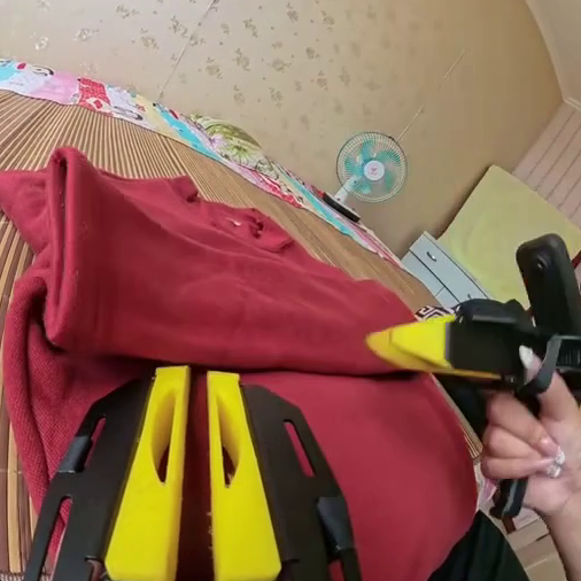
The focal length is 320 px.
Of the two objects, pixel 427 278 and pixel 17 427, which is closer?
pixel 17 427

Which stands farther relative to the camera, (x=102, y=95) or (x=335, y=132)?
(x=335, y=132)

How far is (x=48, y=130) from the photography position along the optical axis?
0.44 m

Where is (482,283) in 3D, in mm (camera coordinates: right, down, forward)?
(1633, -149, 2598)

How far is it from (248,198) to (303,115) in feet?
4.61

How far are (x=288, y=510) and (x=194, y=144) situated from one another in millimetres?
1136

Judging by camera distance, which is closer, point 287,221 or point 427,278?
point 287,221

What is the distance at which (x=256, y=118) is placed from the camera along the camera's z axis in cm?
178.8

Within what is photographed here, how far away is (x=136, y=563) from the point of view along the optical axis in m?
0.04

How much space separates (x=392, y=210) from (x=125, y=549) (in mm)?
2849

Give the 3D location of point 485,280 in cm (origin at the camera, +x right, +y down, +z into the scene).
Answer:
(165.3, -17.0, 259.2)

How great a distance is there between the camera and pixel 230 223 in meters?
0.47

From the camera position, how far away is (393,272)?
1406mm

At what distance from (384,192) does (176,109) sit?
1.26 m

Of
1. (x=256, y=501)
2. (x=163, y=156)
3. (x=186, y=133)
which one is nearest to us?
(x=256, y=501)

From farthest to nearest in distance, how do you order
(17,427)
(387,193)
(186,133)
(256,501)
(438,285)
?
(438,285)
(387,193)
(186,133)
(17,427)
(256,501)

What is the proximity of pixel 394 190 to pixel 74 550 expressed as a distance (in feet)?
7.17

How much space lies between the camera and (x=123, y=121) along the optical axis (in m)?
0.76

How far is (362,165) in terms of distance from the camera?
194.2cm

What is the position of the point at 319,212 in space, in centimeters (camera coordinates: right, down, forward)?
(13.8, -34.9, 148.8)

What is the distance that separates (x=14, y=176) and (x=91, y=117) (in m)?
0.57

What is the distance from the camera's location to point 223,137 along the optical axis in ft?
4.68

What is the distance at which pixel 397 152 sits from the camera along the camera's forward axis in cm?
186.3
